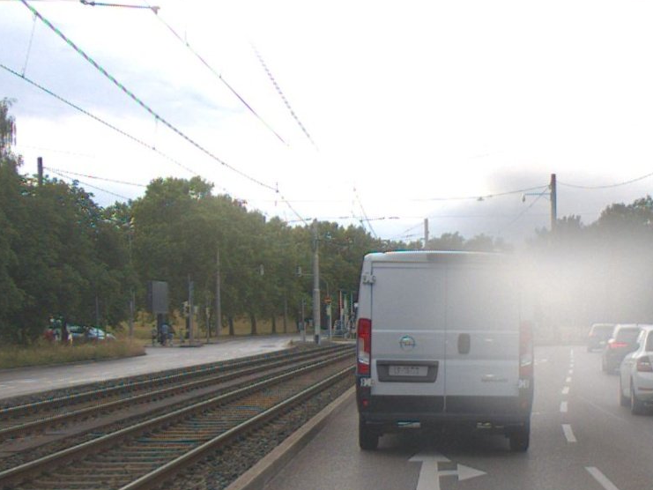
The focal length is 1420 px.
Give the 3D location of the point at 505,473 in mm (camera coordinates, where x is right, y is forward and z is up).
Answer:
(1788, 14122, -2184)

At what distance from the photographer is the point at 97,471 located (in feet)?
50.9

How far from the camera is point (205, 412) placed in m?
24.8

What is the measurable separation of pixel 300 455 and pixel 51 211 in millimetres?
61429

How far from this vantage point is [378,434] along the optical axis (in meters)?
15.5

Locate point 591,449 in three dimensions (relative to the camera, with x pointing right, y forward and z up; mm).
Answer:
(3125, 16495, -2297)

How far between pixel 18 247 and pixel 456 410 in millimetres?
60862

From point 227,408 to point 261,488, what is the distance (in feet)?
44.6

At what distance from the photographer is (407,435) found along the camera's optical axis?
52.2 feet

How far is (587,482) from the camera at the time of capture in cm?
1315

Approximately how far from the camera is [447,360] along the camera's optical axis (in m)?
15.3

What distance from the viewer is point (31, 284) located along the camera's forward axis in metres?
72.3

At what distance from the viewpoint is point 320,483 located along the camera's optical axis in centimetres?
1314

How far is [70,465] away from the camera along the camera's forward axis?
1572 cm

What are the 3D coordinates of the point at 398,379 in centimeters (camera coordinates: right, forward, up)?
(78, 1536, -138)
